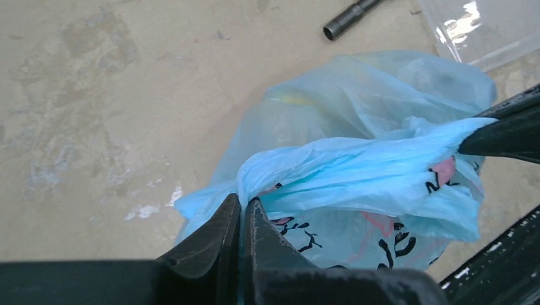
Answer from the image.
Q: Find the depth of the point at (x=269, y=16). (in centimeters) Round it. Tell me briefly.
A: The estimated depth of the point at (x=269, y=16) from the camera is 36 centimeters.
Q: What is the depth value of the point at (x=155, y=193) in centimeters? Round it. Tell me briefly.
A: The camera sees the point at (x=155, y=193) at a depth of 34 centimeters.
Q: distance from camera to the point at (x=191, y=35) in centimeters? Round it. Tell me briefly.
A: Seen from the camera, the point at (x=191, y=35) lies at a depth of 35 centimeters.
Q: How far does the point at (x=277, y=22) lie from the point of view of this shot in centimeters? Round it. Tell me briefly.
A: The estimated depth of the point at (x=277, y=22) from the camera is 36 centimeters.
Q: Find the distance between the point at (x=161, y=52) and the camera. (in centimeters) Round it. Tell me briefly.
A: The point at (x=161, y=52) sits 35 centimeters from the camera.
